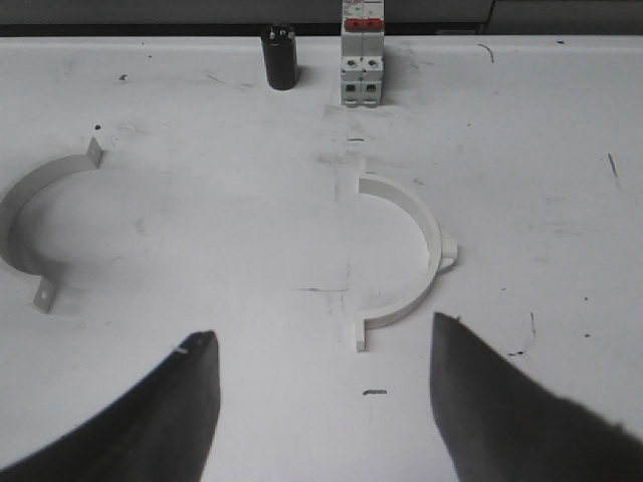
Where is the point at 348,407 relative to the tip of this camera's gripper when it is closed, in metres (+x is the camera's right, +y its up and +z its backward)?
(0.016, -0.082, -0.203)

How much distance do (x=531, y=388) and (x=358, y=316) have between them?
0.814 ft

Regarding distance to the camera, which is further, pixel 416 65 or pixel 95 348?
pixel 416 65

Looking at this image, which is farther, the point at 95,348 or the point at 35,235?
the point at 35,235

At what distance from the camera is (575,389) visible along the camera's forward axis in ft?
1.047

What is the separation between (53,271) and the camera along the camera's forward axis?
1.240 feet

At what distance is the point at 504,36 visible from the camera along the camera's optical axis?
0.490m

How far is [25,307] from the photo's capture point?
1.194 ft

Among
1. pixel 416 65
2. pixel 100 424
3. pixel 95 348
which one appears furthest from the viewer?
pixel 416 65

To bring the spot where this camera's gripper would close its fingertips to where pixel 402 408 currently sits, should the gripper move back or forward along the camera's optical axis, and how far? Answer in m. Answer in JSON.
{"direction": "forward", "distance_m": 0.201}

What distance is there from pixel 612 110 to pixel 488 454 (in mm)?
443

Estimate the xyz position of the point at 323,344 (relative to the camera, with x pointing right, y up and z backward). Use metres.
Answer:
(0.003, -0.080, -0.341)

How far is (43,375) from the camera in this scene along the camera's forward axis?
0.338 meters

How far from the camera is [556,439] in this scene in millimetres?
69

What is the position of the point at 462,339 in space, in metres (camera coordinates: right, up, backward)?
(0.030, -0.023, -0.102)

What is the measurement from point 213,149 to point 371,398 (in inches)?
9.73

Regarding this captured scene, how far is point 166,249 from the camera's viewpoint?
1.262 ft

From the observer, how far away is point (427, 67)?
0.475 meters

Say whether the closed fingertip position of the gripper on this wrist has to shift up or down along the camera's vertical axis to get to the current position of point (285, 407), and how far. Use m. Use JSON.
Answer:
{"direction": "down", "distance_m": 0.083}

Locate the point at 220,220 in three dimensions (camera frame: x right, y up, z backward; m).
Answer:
(-0.078, 0.007, -0.396)

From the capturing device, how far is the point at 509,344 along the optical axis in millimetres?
336

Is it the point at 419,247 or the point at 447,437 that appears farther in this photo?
the point at 419,247

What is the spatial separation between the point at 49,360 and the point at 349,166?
267mm

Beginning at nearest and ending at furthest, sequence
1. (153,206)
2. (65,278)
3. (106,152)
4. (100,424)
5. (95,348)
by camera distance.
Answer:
1. (100,424)
2. (95,348)
3. (65,278)
4. (153,206)
5. (106,152)

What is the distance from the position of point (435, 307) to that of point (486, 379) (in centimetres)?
27.2

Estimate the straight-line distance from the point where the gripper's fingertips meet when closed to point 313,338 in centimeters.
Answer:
23.1
